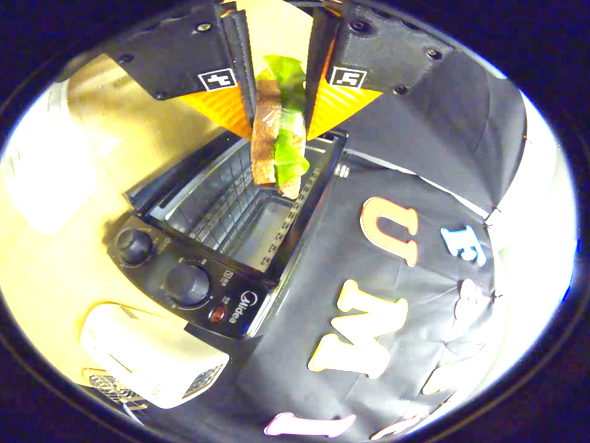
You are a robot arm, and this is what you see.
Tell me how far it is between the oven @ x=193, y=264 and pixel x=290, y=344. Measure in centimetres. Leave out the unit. 50.0
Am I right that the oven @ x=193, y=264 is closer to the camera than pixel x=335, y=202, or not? Yep.
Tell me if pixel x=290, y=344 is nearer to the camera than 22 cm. Nope.
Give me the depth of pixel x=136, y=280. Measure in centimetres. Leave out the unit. 13.0
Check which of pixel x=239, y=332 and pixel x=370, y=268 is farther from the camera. pixel x=370, y=268
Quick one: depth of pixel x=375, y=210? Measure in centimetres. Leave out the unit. 82.7
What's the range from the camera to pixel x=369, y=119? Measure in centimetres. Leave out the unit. 83.9
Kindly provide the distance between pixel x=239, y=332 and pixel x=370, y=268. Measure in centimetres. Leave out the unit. 64.6
